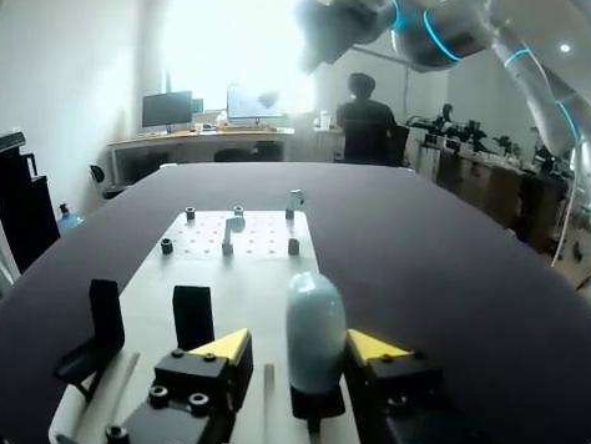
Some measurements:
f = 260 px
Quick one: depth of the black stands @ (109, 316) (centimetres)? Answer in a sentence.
The distance from the camera to the black stands @ (109, 316) comes out to 11.8cm.
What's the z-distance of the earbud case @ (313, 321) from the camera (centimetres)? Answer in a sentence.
Relative to the camera, the earbud case @ (313, 321) sits at a depth of 8.9cm.
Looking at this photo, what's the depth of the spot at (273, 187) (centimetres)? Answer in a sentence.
The distance between the lens and the spot at (273, 187) is 45.0cm.
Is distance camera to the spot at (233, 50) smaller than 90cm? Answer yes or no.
No.
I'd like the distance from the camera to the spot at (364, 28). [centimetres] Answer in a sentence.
Looking through the camera, the spot at (364, 28) is about 28.6cm away.
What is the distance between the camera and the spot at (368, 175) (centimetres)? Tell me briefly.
The spot at (368, 175) sits 57.2cm from the camera.
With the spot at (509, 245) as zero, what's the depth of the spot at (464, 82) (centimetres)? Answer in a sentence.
The spot at (464, 82) is farther from the camera than the spot at (509, 245) by 188.4cm.
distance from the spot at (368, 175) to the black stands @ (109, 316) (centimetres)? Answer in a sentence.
The straight-line distance between the spot at (368, 175) and the black stands @ (109, 316) is 55.4cm.
